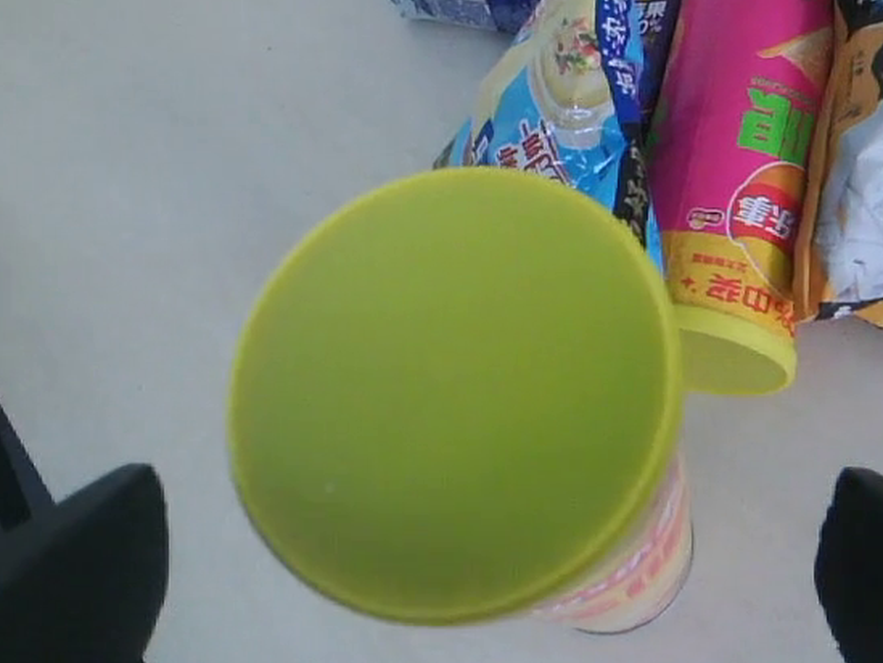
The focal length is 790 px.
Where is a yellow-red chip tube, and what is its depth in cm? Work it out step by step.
Position in the image: (455, 390)
Endpoints: (459, 168), (459, 623)
Span in the image = 623 − 168 = 455 px
Actual span ≈ 6.9 cm
Distance from the camera = focal length × actual span ÷ span in the image = 790 × 6.9 ÷ 455 = 12.0 cm
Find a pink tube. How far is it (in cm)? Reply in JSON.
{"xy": [740, 134], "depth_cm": 29.0}
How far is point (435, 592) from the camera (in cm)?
10.3
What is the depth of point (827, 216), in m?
0.267
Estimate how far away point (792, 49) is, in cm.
30.3
